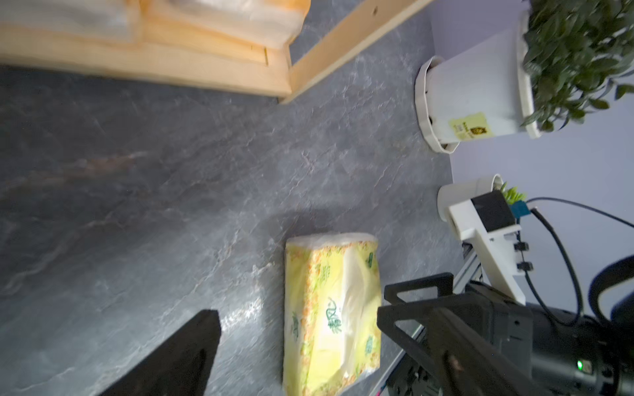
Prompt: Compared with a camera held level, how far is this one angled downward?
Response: around 52°

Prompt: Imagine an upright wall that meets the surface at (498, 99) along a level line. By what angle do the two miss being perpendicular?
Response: around 79°

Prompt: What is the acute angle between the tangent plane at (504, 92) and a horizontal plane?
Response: around 80°

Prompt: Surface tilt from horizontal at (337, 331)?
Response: around 6°

